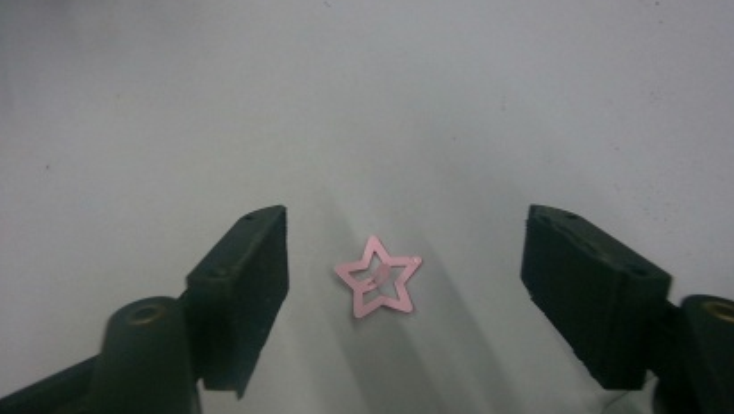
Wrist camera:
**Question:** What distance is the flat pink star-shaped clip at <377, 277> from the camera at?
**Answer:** 13.6 cm.

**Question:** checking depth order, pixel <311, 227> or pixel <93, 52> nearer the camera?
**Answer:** Pixel <311, 227>.

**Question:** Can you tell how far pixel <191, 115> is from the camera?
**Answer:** 16.9 cm.

